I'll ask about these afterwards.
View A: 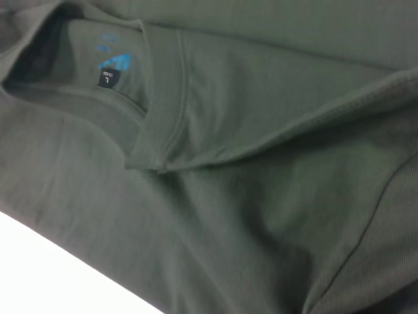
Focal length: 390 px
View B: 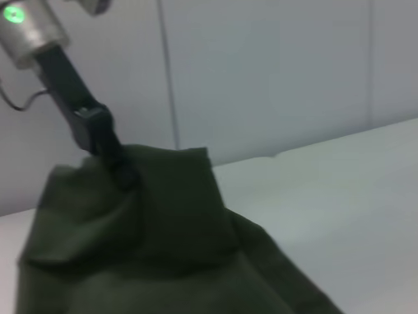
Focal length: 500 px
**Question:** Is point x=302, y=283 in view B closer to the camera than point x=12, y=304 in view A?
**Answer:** No

